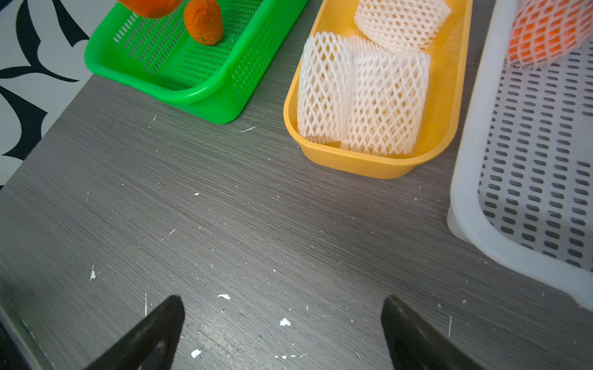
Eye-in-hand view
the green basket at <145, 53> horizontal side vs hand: left
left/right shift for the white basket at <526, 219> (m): right by 0.227
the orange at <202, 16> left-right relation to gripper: left
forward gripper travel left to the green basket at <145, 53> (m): 0.353
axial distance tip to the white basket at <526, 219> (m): 0.103
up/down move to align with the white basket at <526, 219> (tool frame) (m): down by 0.026
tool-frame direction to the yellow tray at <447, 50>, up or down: up
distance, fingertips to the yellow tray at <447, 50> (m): 0.299
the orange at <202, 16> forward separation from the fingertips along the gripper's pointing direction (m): 0.352
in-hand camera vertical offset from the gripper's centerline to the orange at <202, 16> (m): up by 0.169
